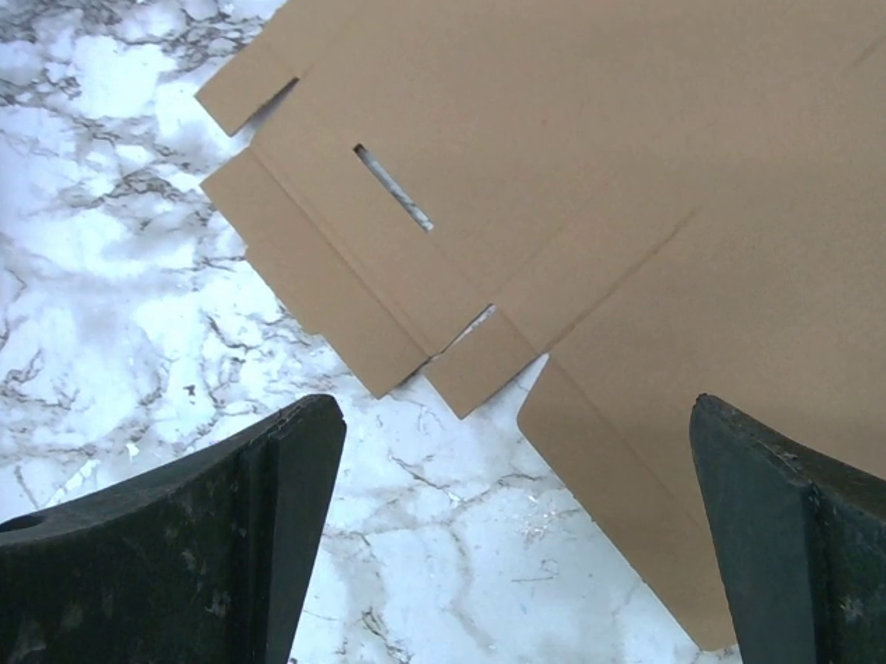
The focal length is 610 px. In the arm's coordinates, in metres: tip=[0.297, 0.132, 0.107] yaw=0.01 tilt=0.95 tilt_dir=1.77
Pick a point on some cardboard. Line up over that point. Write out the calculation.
Cardboard: at (767, 195)
Going straight down, the gripper lands at: (583, 390)
Error right in the picture ≈ 0.071 m
Error up in the picture ≈ 0.071 m
Picture right, in the arm's axes = (cos(yaw), sin(yaw)) = (cos(0.01), sin(0.01)) = (1.000, 0.010)
Picture up, in the arm's axes = (-sin(yaw), cos(yaw)) = (-0.010, 1.000)
Move = error right × picture right + error up × picture up = 0.071 × (1.000, 0.010) + 0.071 × (-0.010, 1.000) = (0.070, 0.072) m
Goal = tip + move = (0.297, 0.132) + (0.070, 0.072) = (0.367, 0.204) m
Length of the move = √(0.070² + 0.072²) = 0.100 m
Lined up to begin with (within 0.02 m)? 0.100 ≥ 0.02, so no
